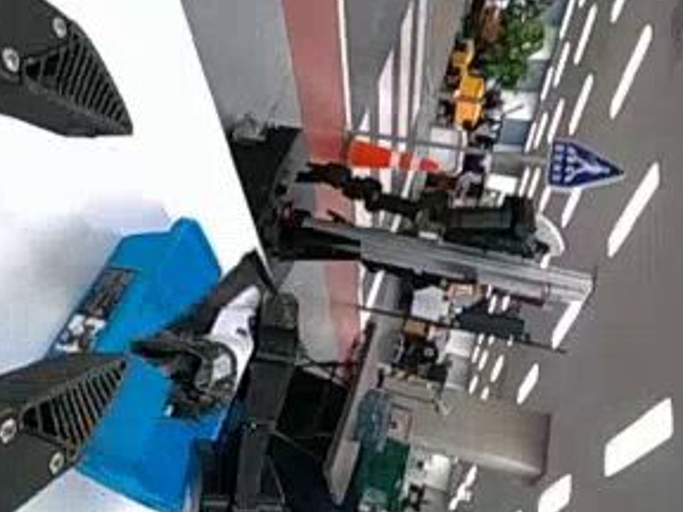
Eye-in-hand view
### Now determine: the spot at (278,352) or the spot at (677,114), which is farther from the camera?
The spot at (677,114).

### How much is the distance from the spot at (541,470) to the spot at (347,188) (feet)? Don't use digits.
Twenty feet.

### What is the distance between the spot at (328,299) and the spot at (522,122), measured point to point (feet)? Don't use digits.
Thirty feet.

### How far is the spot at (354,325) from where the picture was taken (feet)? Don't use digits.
Twenty feet.

